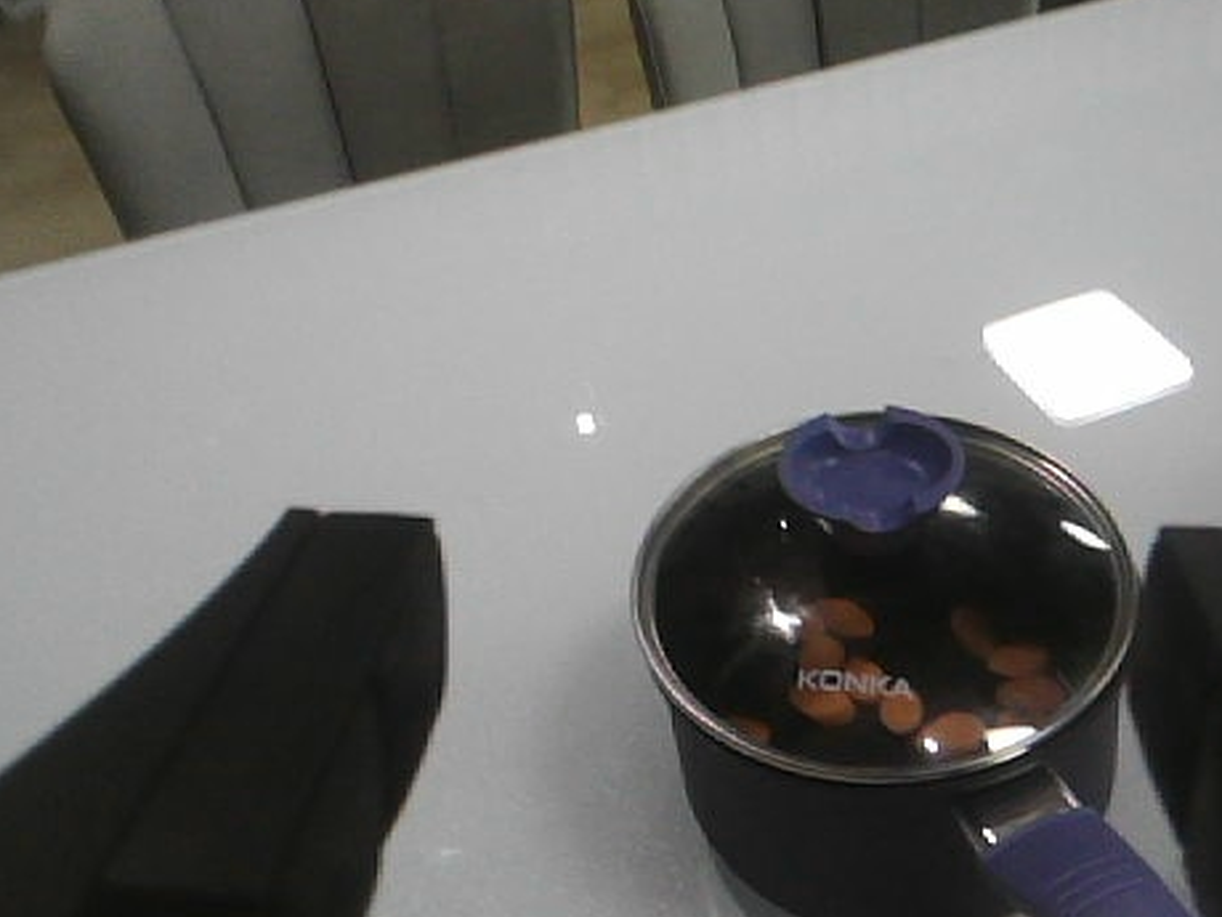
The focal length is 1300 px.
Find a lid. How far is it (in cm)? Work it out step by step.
Pixel: (883, 596)
Endpoints: (885, 410), (885, 780)
Apparent span = 780 - 410 = 370 px
Actual span: about 12.3 cm
Depth = focal length * actual span / apparent span = 1300 * 12.3 / 370 = 43.2 cm
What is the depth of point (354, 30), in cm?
135.0
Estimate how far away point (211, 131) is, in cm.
129.9
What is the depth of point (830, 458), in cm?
43.9
